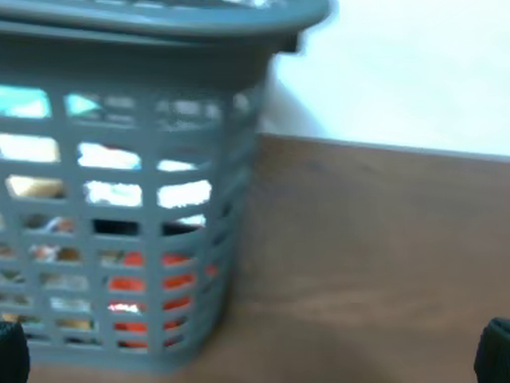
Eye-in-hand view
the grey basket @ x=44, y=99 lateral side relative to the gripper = Left
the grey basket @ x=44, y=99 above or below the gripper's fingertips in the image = Above
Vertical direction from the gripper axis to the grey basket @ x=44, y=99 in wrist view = Up
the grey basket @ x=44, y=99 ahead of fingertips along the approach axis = 0.105 m
